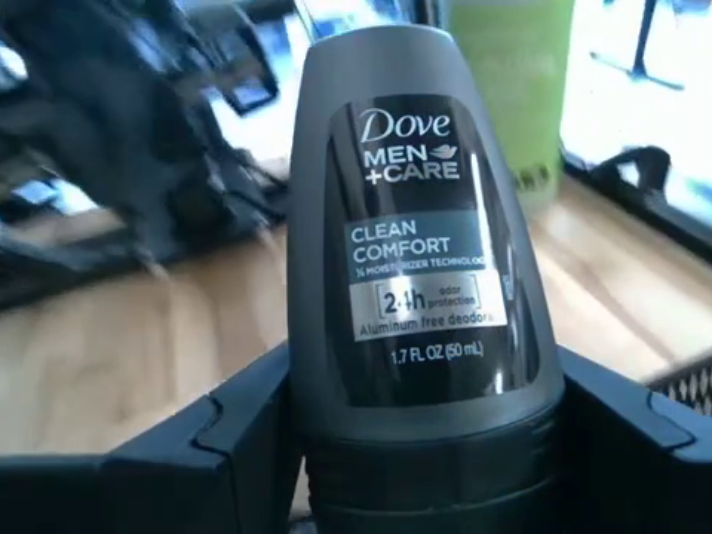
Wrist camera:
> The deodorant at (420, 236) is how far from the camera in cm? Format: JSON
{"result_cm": 7.5}
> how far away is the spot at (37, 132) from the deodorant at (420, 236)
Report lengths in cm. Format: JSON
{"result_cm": 28.3}
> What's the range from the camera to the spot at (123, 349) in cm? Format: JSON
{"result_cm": 38.8}
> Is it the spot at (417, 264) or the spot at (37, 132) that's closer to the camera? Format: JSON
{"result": "spot at (417, 264)"}
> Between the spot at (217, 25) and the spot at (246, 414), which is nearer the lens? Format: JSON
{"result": "spot at (246, 414)"}
